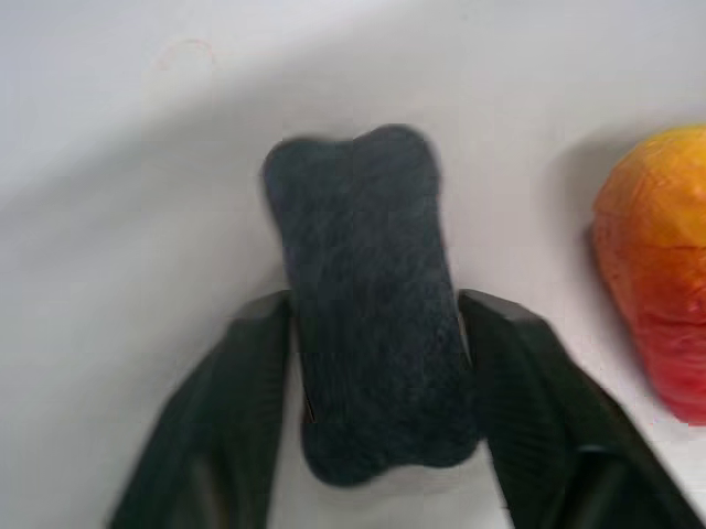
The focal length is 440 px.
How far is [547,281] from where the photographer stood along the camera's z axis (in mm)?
118

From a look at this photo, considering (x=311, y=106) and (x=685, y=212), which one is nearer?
(x=685, y=212)

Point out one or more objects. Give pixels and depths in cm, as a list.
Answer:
- small black block (368, 276): 9.2 cm

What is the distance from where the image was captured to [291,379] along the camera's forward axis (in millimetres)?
104

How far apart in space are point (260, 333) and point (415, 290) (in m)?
0.03

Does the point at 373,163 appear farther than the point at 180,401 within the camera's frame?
Yes

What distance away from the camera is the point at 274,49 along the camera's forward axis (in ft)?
0.43

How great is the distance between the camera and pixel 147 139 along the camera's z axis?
0.13m

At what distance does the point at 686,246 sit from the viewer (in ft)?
0.28

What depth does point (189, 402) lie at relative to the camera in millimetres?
68

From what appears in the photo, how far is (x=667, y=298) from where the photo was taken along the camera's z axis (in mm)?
91

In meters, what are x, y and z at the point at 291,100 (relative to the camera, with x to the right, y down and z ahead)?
(-0.016, -0.048, 0.128)

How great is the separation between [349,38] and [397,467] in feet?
0.40

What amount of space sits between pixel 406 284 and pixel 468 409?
2.8 cm

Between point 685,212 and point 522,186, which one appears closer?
point 685,212

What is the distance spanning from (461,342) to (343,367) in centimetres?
2.6

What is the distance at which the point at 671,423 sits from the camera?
11.1cm

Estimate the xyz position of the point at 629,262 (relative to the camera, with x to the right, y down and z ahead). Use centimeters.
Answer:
(6.4, 0.0, 9.7)
